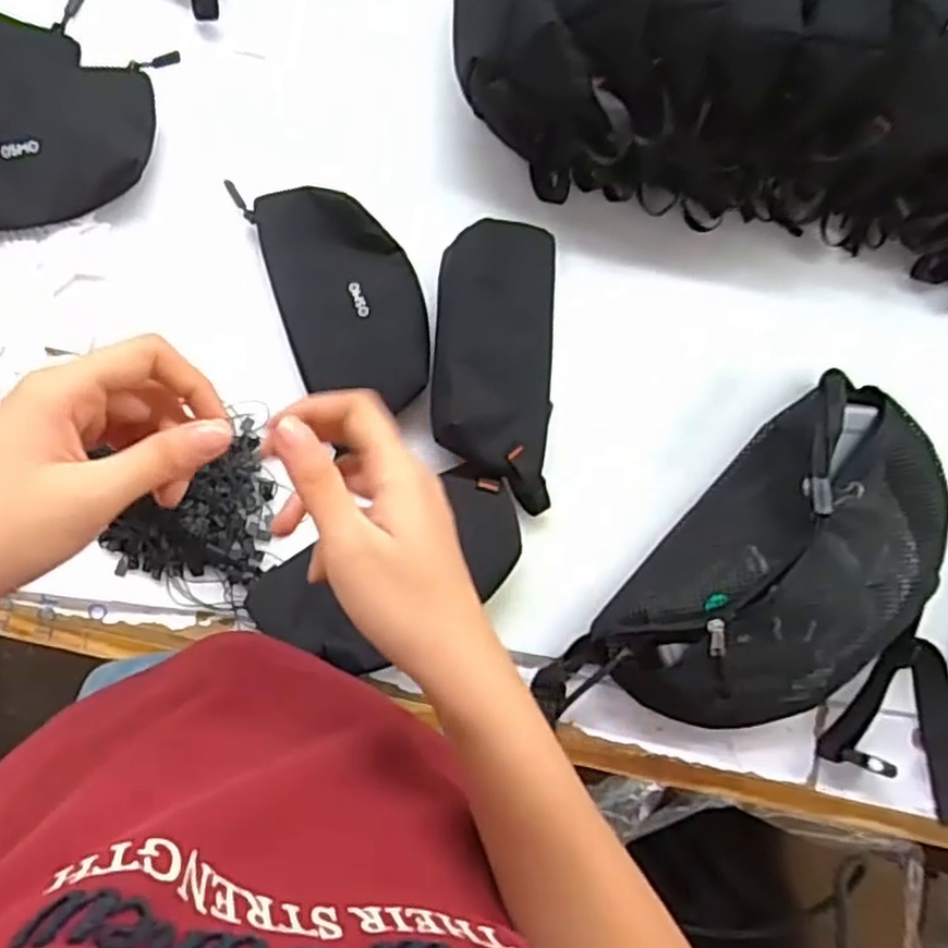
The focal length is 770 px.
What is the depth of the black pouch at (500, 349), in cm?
52.8
